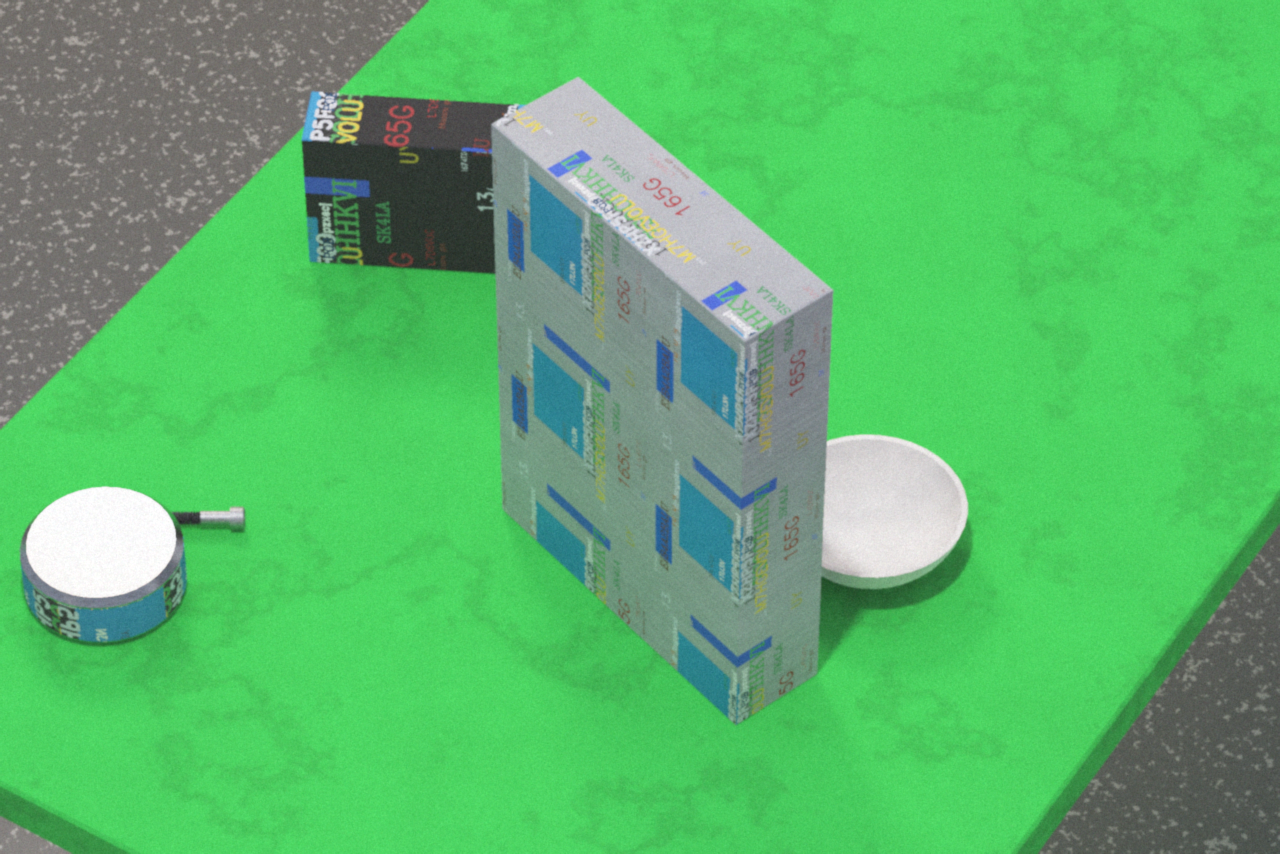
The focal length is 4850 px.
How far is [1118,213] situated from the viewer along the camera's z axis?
8.982ft

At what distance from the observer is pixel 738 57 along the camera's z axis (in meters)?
2.828

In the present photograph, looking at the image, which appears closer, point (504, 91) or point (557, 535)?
point (557, 535)

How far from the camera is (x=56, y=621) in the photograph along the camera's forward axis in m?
2.506

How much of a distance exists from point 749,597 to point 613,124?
245mm

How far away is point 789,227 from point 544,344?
0.321 meters

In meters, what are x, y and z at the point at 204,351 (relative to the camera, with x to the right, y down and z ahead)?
(-0.239, -0.041, 2.661)

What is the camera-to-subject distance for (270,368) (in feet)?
8.701

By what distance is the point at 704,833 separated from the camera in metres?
2.427

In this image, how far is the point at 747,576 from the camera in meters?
2.398

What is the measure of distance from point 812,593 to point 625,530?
0.335 ft

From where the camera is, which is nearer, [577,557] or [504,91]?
[577,557]

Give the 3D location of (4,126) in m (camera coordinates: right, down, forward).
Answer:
(-0.511, -0.242, 3.896)

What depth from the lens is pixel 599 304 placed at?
7.795 feet

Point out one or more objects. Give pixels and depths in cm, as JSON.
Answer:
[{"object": "box", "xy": [661, 396], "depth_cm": 236.9}]

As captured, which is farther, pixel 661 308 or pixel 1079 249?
pixel 1079 249

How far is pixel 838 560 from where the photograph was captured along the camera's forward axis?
8.364 feet

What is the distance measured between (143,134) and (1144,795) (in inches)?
40.06
